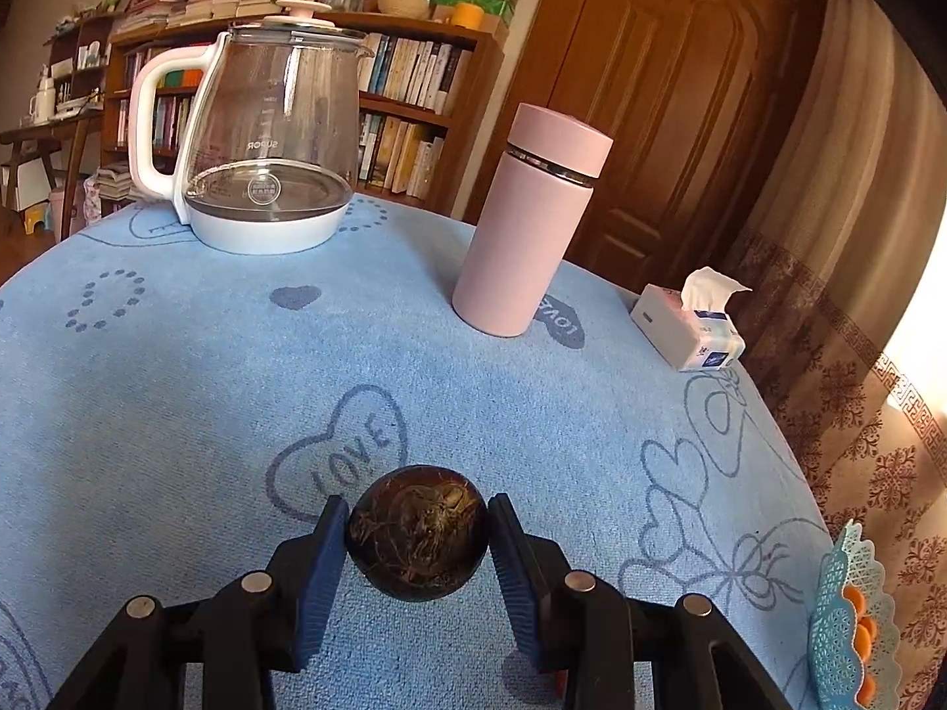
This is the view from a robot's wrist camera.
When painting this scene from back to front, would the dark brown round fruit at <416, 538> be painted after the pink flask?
yes
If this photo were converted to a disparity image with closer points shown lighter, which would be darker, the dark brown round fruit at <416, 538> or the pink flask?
the pink flask
